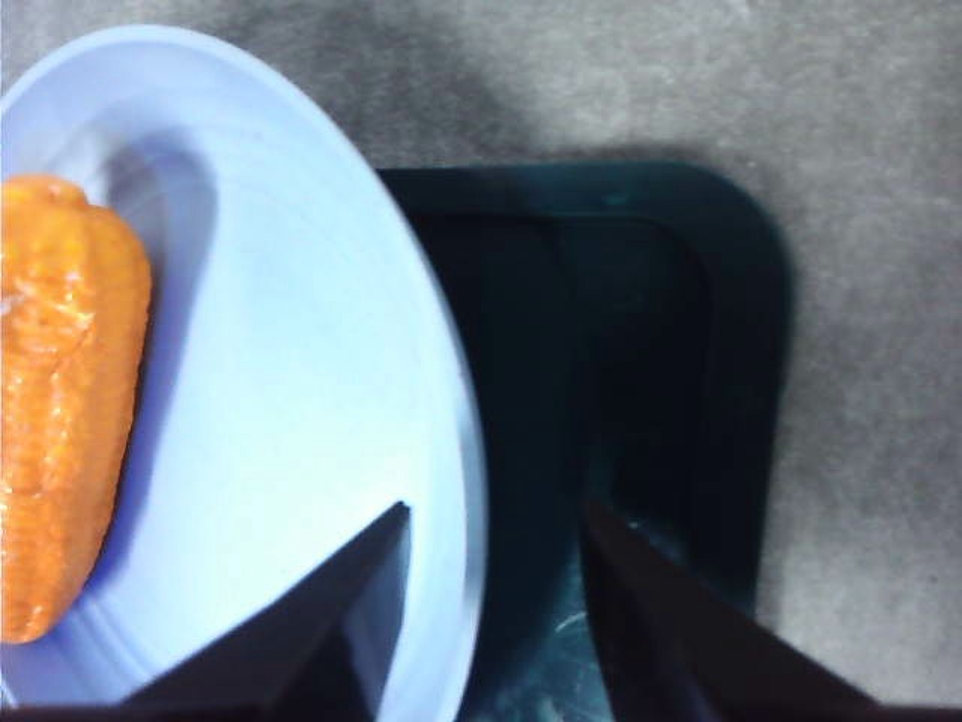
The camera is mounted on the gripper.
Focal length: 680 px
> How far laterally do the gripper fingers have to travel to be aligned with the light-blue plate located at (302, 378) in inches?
left: 1.8 inches
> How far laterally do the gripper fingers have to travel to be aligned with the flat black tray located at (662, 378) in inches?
right: 1.2 inches
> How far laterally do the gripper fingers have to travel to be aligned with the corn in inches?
left: 4.2 inches
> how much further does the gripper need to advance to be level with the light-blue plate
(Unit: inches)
1.8 inches
